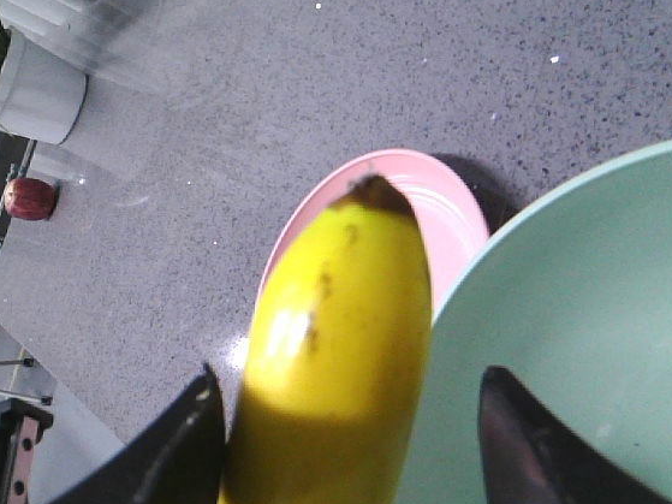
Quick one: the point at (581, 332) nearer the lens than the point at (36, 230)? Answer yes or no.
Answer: yes
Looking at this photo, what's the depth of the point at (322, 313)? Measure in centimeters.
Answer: about 10.0 centimeters
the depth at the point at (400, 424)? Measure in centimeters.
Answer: about 10.7 centimeters
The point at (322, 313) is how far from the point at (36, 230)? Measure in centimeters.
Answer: about 109.1 centimeters
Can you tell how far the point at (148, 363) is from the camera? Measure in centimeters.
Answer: about 58.3 centimeters
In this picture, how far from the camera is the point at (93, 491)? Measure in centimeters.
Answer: about 7.7 centimeters
